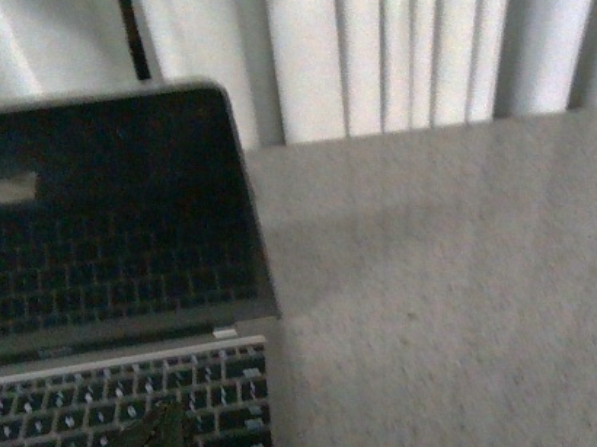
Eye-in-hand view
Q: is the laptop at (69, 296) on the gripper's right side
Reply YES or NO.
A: NO.
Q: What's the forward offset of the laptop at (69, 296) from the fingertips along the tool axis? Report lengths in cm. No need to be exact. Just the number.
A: 22
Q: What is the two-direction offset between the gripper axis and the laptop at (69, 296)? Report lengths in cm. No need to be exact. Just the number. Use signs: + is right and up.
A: [-18, -11]
